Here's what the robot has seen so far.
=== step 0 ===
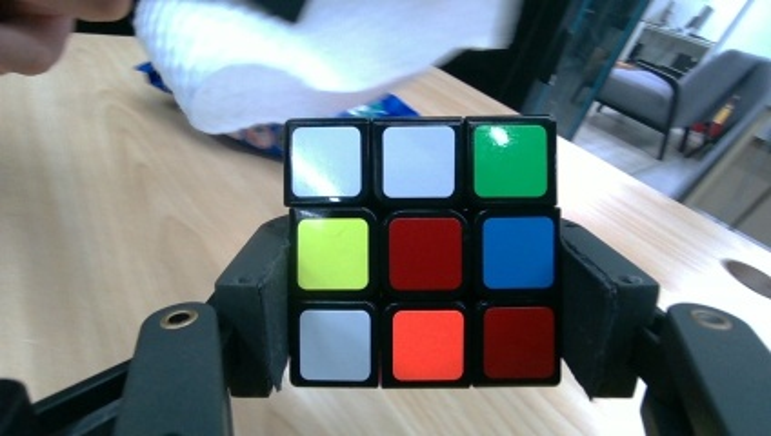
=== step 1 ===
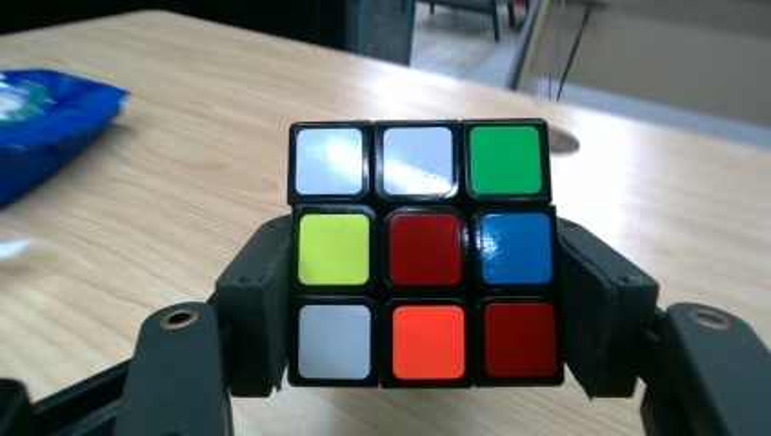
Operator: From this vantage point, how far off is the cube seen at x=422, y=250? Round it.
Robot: 0.08 meters.
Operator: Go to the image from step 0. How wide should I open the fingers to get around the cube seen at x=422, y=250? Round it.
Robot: 0.06 meters.
